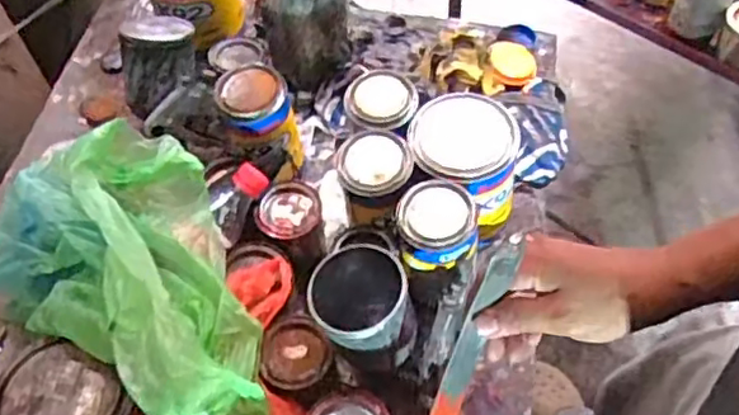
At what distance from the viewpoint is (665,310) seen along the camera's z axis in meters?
0.495

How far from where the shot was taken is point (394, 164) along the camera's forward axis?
70.0 centimetres

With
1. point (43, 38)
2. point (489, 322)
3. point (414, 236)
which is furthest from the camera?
point (43, 38)

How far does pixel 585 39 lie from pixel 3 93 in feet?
4.441

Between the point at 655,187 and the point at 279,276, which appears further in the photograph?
the point at 655,187

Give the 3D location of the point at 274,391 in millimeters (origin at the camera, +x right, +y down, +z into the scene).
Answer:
(-79, 154, 665)

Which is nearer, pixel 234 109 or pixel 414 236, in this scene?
pixel 414 236

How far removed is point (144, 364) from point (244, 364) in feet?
0.331

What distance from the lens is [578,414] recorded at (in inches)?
51.68

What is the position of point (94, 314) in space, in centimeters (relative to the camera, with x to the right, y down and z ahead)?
(-21.3, 8.1, 61.1)

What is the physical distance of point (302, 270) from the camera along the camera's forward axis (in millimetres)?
753

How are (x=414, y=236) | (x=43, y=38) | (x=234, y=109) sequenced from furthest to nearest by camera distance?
(x=43, y=38)
(x=234, y=109)
(x=414, y=236)

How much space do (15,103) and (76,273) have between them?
460mm

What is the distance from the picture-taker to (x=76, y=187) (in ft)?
2.077

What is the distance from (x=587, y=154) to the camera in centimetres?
173.0

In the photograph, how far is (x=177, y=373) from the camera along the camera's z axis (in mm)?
525

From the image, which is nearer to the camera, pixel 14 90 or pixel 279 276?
pixel 279 276

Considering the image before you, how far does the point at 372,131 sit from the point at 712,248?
0.334m

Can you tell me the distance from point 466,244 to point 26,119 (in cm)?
64.3

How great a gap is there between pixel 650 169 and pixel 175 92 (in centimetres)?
126.9

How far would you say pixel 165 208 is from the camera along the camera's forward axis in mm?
714

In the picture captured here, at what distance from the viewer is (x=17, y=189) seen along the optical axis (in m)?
0.669

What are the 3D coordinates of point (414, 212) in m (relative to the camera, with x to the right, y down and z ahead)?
(0.041, 0.003, 0.676)
